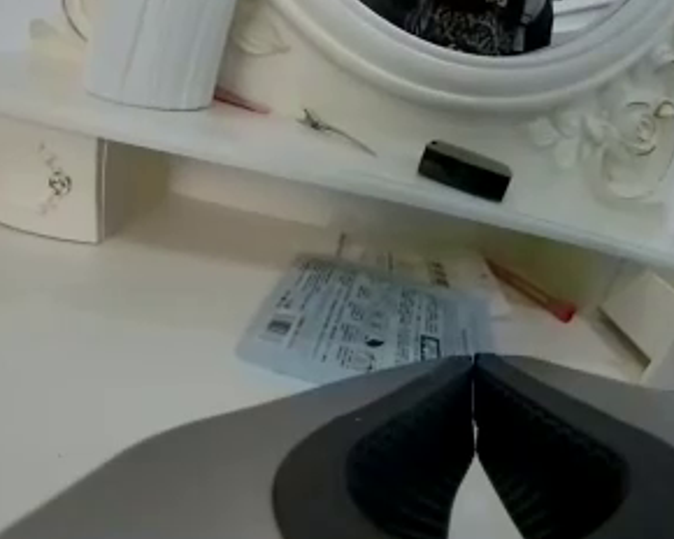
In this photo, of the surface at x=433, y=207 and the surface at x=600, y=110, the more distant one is the surface at x=600, y=110.
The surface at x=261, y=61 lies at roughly 25.9 cm from the camera.
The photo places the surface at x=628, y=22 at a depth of 19.5 cm.
